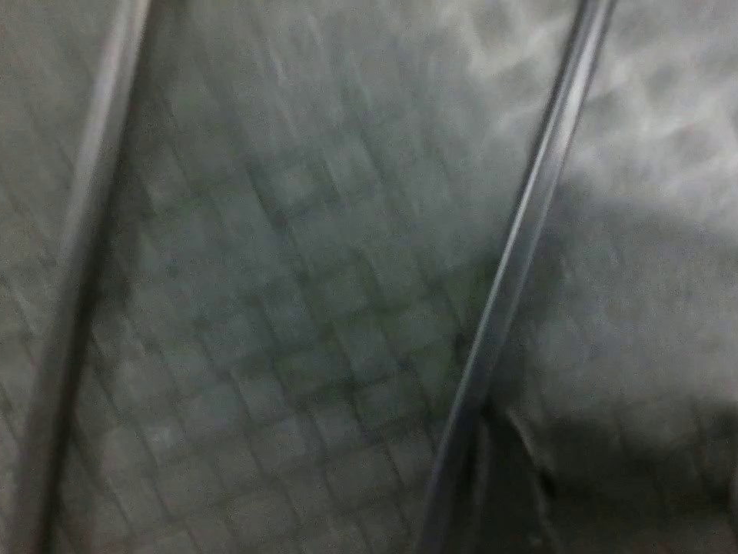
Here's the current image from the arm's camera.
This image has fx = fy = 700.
How far is the spot at pixel [478, 149] from where the picture was taken?
(1) 7.2 in
(2) 4.8 in
2
Camera-to-spot at pixel [7, 241] range?
(1) 1.7 in
(2) 9.2 in
(3) 5.2 in
(4) 2.9 in
3
Estimate how far from the lens the spot at pixel [612, 256] is.
(1) 8.5 in
(2) 4.8 in
2
